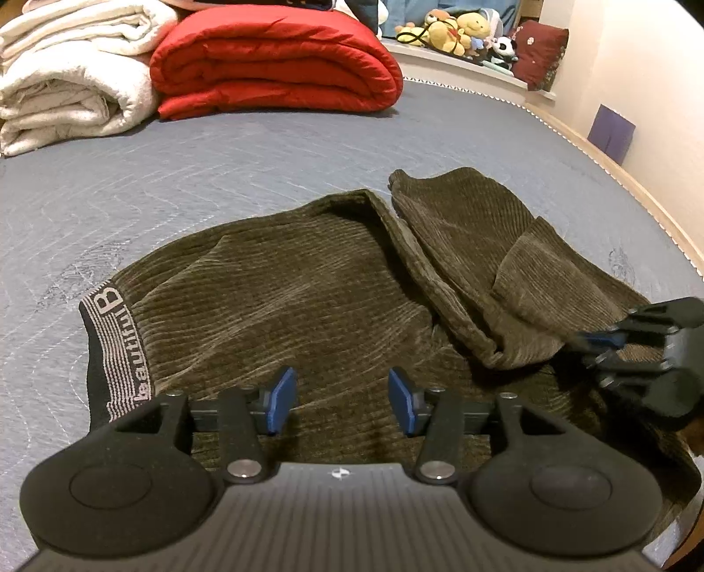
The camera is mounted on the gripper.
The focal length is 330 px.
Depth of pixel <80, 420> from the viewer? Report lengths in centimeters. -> The depth is 17.8 centimeters.
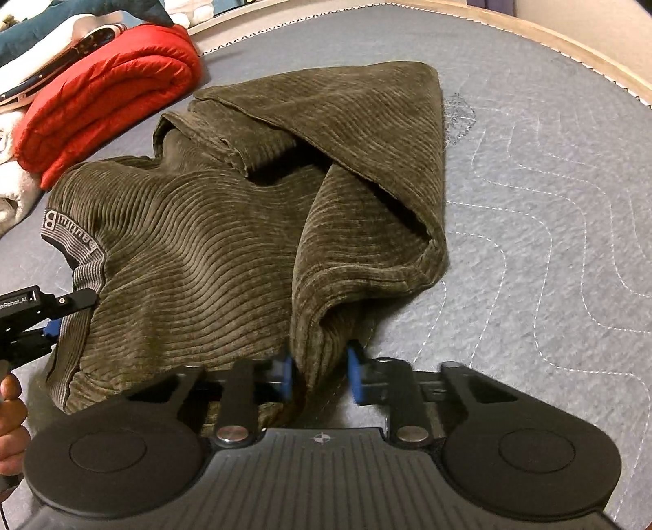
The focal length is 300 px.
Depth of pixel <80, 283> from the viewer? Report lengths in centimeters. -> The depth is 24.1 centimeters.
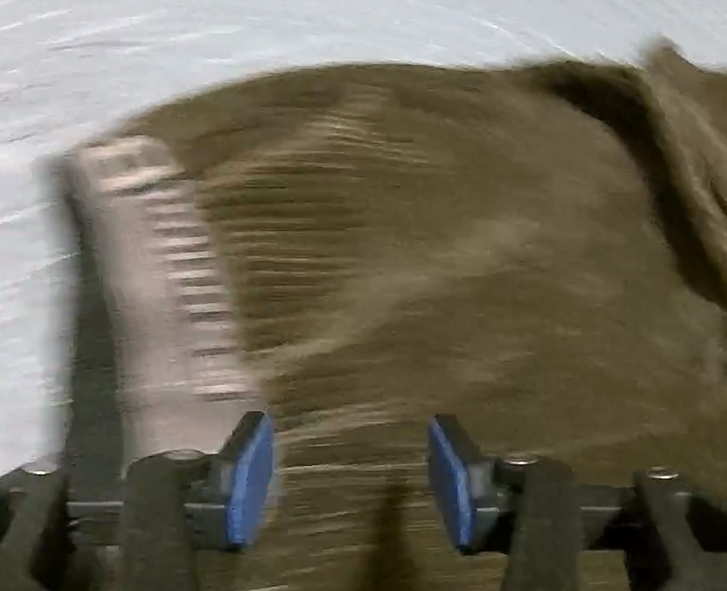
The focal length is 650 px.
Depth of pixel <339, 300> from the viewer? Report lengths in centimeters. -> The depth is 21.6 centimeters.
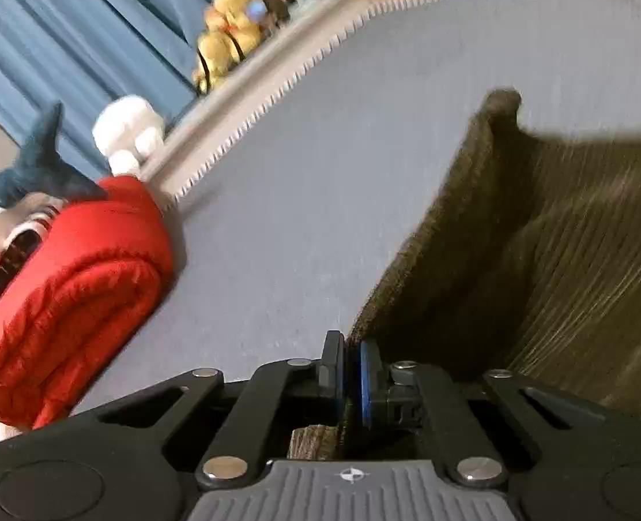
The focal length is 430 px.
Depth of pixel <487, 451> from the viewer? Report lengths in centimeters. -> The depth is 6.0 centimeters.
